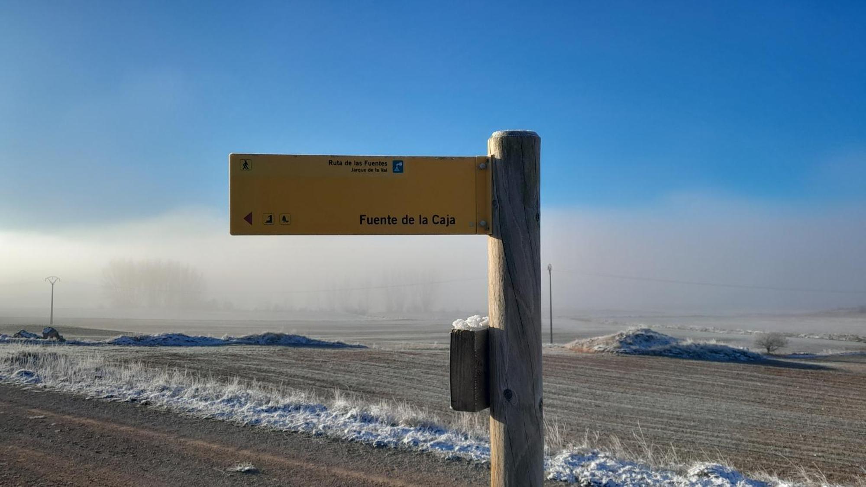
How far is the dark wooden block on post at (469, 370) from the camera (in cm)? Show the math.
Opposite edges: (468, 329), (469, 412)
Physical span: about 38.2 cm
Span in the image = sqrt((469 - 468)^2 + (412 - 329)^2) = 83 px
Focal length: about 590 px
Distance = focal length * physical span / span in the image = 590 * 38.2 / 83 = 271.5 cm
